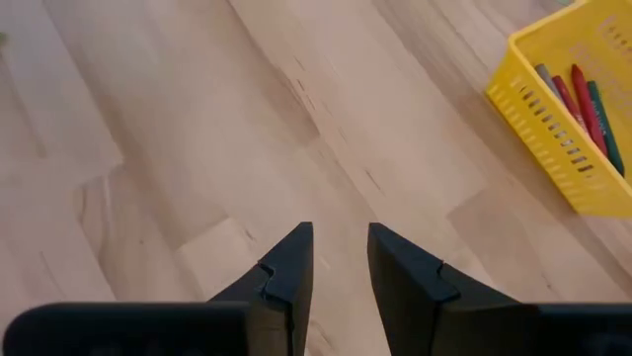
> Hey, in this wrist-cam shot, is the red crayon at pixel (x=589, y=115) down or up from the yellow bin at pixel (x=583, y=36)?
Down.
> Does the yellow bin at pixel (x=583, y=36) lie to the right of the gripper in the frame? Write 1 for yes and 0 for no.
1
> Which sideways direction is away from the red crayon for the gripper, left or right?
Left.
